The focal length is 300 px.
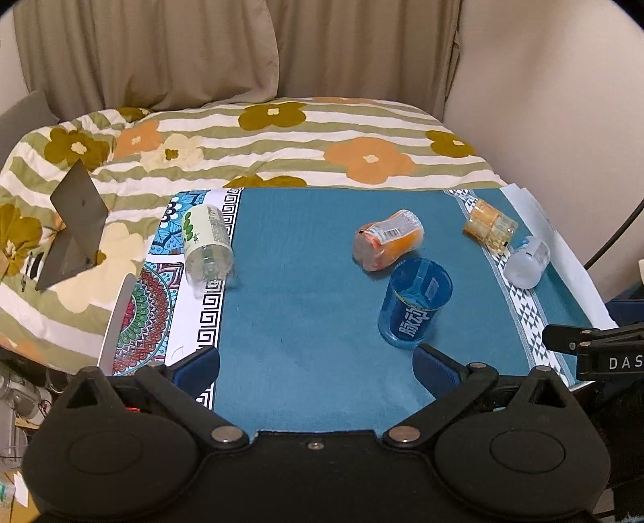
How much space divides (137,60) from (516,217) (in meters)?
1.61

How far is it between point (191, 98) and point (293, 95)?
51.3cm

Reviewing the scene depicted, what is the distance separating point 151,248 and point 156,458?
0.41 metres

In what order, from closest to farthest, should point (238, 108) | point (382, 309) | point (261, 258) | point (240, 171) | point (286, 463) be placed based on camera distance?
point (286, 463) → point (382, 309) → point (261, 258) → point (240, 171) → point (238, 108)

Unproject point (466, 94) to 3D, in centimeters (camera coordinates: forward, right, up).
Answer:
(108.7, 70.4, 86.5)

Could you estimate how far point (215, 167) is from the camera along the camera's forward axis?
33.64 inches

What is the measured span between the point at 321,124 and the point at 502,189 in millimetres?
706

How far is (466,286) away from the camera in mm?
382

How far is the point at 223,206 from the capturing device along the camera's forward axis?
1.501ft

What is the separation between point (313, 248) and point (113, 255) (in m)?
0.54

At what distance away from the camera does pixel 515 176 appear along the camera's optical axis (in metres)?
0.94

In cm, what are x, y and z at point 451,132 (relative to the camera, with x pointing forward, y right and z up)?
(107.9, 57.3, 62.4)

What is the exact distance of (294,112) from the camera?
103.4 cm

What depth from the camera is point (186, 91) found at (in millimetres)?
1160

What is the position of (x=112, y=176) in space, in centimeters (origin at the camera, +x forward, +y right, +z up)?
(81.8, -70.7, 35.2)

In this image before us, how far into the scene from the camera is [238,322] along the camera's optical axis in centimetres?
33.8

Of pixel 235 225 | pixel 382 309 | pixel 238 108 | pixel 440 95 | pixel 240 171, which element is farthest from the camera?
pixel 440 95

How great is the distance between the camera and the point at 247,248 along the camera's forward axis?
406 millimetres

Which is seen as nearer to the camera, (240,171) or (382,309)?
(382,309)

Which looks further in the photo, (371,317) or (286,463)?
(371,317)

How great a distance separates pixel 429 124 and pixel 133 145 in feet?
4.08

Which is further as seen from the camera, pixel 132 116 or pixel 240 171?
pixel 132 116

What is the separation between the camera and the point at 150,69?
1020 millimetres
